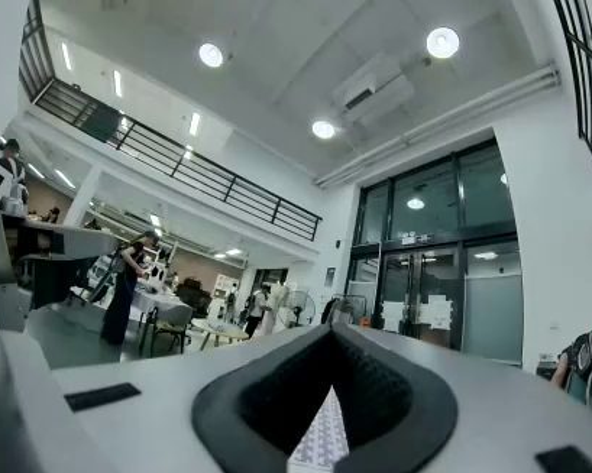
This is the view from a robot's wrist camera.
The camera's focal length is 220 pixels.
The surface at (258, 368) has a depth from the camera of 0.07 m.
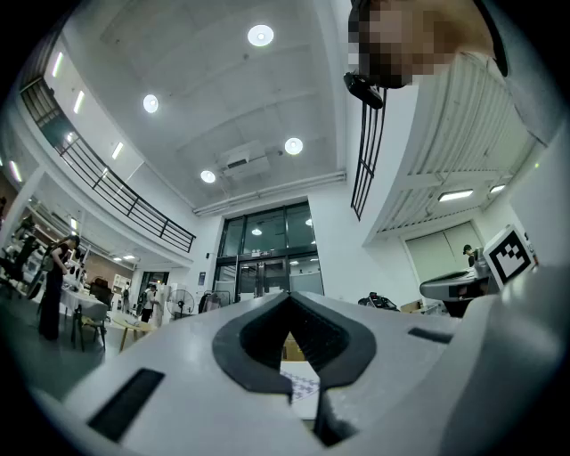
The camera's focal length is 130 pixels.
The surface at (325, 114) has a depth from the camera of 3.03 m.
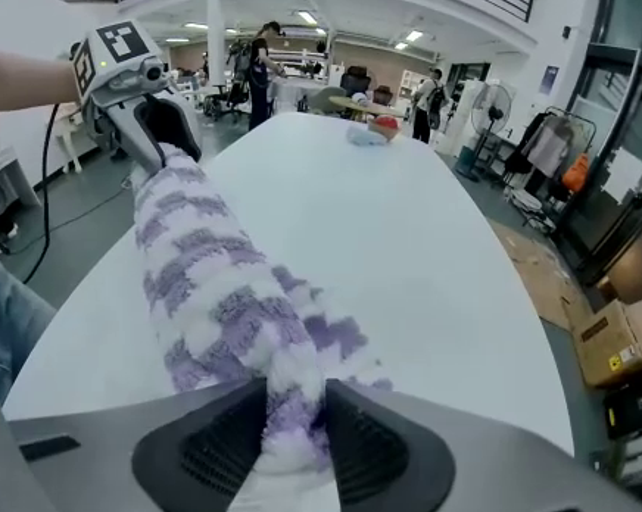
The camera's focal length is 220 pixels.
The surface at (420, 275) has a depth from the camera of 0.27 m.
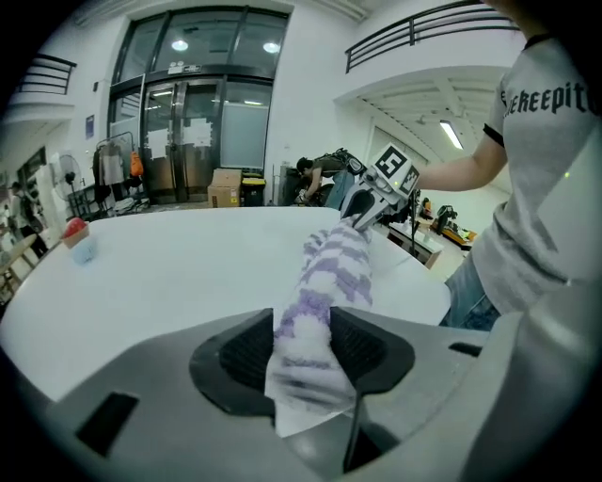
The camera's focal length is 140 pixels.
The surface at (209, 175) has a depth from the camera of 2.58 m.
